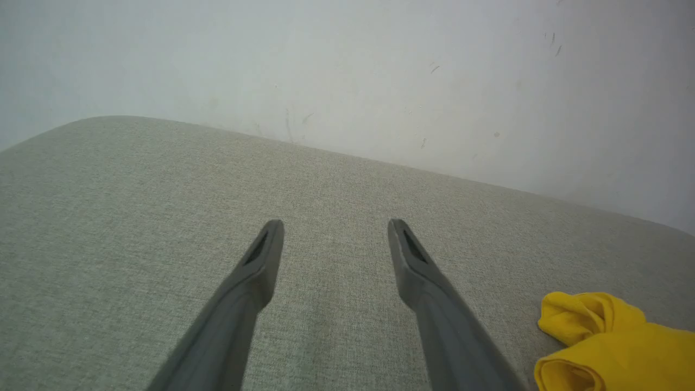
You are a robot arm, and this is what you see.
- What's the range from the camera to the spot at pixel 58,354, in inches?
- 5.1 inches.
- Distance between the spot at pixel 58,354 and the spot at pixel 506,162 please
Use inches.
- 24.7 inches.
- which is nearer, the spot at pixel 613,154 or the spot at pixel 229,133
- The spot at pixel 229,133.
